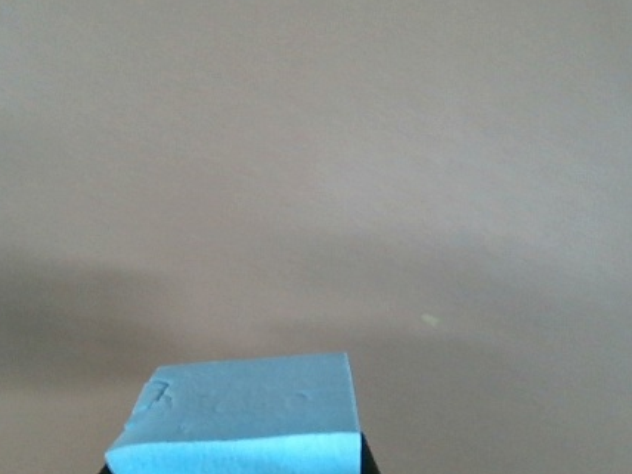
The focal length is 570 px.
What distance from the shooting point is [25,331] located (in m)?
0.296

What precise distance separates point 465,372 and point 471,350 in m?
0.015

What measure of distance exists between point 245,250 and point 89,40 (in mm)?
135

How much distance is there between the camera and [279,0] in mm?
307

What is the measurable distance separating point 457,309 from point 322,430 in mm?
249

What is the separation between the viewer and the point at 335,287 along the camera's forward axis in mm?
333

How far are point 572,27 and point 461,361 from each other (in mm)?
209

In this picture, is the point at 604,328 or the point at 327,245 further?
the point at 604,328

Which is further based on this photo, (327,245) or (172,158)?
(327,245)

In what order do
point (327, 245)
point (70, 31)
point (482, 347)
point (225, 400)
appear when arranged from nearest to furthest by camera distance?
1. point (225, 400)
2. point (70, 31)
3. point (327, 245)
4. point (482, 347)

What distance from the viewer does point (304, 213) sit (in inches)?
12.76

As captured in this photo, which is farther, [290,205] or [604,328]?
[604,328]

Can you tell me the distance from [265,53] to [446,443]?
0.260 meters

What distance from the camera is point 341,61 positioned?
31.9 centimetres

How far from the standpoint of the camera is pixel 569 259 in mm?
367

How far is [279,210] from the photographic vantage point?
0.320 metres

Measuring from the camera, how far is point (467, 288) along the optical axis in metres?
0.353

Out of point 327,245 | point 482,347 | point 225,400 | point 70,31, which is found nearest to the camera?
point 225,400

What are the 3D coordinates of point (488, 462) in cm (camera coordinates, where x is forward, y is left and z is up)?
(37.2, -11.2, -14.8)

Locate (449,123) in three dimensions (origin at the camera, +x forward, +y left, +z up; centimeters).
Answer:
(33.7, -7.6, 6.5)

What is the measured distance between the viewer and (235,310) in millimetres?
321

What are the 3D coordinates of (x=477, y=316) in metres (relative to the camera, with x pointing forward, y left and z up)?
(0.357, -0.099, -0.050)

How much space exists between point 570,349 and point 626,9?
20.9 centimetres
